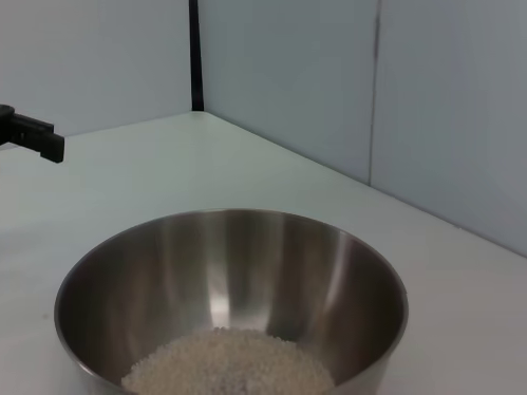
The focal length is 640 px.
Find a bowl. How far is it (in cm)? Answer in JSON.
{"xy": [232, 300], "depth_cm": 51.2}
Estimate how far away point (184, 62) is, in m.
1.081
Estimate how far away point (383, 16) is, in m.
0.685
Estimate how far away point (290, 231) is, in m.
0.499
